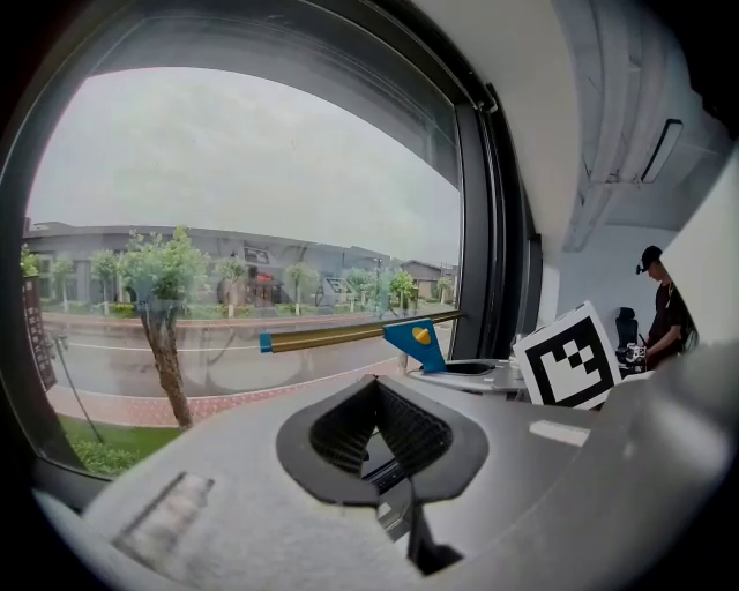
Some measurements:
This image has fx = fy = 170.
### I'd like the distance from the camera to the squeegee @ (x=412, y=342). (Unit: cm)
Roughly 19.8cm.

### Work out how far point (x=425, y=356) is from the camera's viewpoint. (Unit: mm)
Roughly 192mm.

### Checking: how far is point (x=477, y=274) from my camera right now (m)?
Roughly 0.320m.

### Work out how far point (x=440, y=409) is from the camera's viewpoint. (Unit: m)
Roughly 0.064m.

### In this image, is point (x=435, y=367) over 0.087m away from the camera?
Yes.

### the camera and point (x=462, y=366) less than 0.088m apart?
No.

